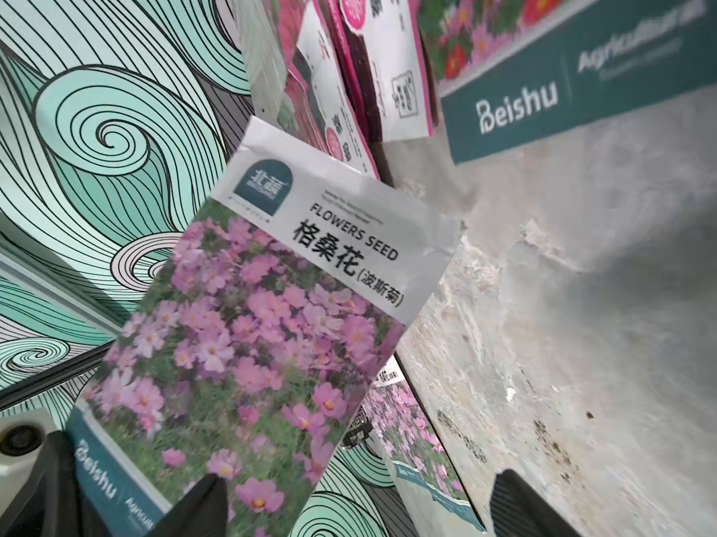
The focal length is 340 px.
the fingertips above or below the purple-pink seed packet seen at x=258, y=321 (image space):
Below.
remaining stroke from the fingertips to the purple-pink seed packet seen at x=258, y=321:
6 centimetres.
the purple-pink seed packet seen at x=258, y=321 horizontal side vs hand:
Left.
